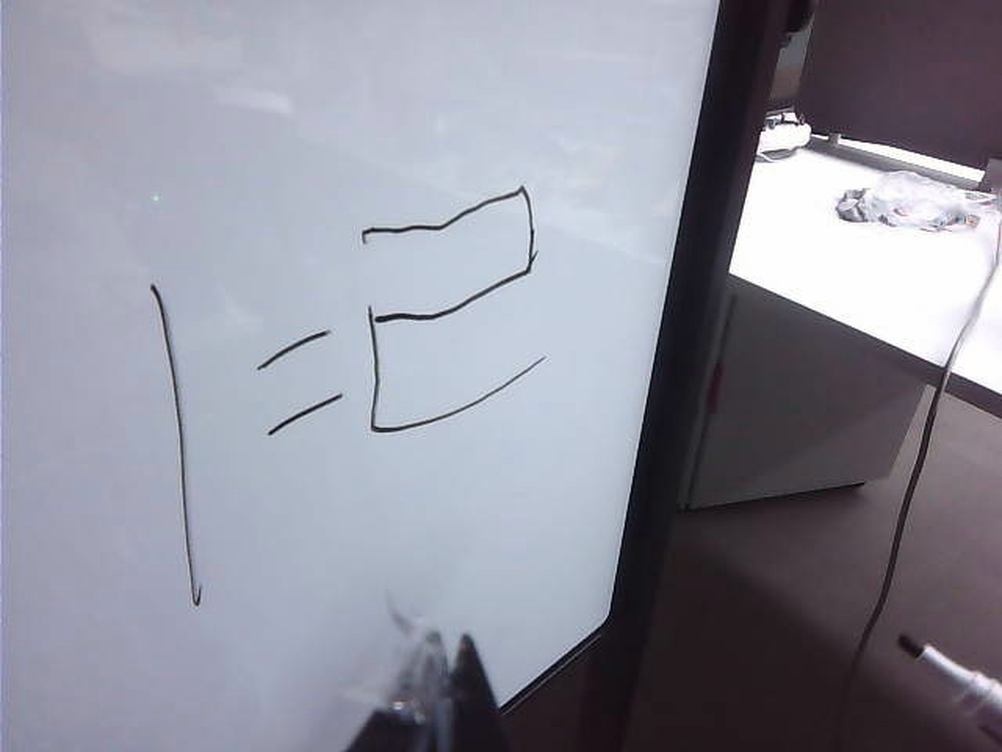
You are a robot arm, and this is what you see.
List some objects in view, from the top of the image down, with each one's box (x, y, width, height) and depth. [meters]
- whiteboard: [3, 0, 712, 752], 0.247 m
- white device: [758, 121, 53, 34], 1.373 m
- clear plastic bag: [836, 171, 160, 61], 1.129 m

